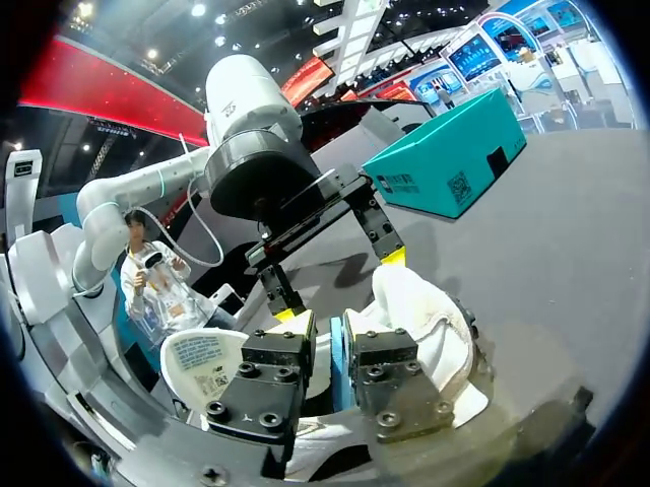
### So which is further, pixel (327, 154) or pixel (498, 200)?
Pixel (327, 154)

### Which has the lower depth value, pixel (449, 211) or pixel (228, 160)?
Pixel (228, 160)

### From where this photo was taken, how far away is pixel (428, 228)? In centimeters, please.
35.9 centimetres

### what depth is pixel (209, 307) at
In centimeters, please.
125.4 centimetres

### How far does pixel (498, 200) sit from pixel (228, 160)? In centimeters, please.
36.3 centimetres

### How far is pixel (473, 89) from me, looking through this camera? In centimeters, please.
424.1 centimetres

